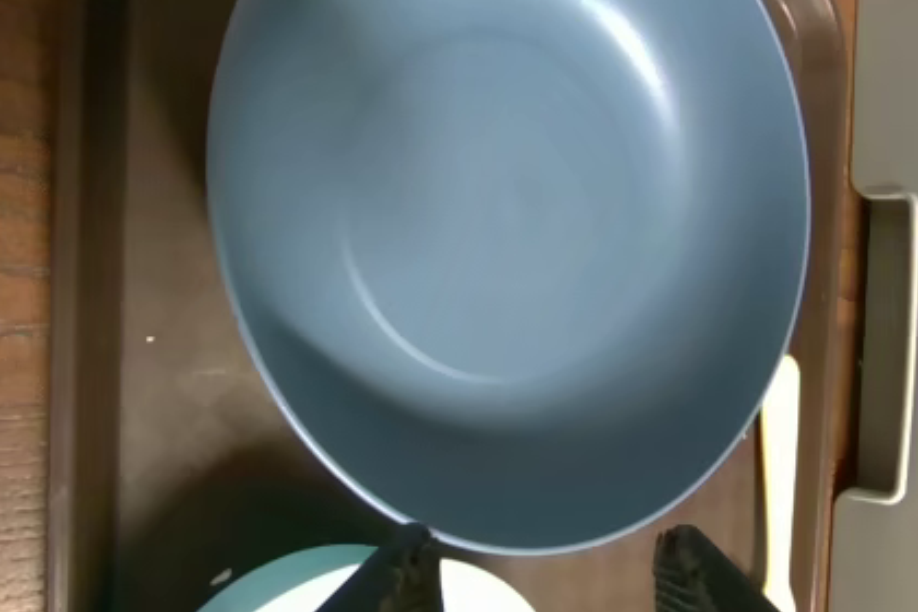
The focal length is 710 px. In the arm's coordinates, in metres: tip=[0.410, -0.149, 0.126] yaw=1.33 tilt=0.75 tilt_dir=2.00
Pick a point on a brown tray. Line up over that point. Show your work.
Brown tray: at (193, 492)
Going straight down, the gripper lands at: (333, 454)
Error right in the picture ≈ -0.019 m
Error up in the picture ≈ -0.018 m
Picture right, in the arm's axes = (cos(yaw), sin(yaw)) = (cos(1.33), sin(1.33)) = (0.238, 0.971)
Picture up, in the arm's axes = (-sin(yaw), cos(yaw)) = (-0.971, 0.238)
Move = error right × picture right + error up × picture up = -0.019 × (0.238, 0.971) + (-0.018) × (-0.971, 0.238) = (0.013, -0.023) m
Goal = tip + move = (0.410, -0.149) + (0.013, -0.023) = (0.423, -0.172) m
Length of the move = √(0.013² + (-0.023)²) = 0.026 m
Lined up before the move (within 0.02 m)? 0.026 ≥ 0.02, so no
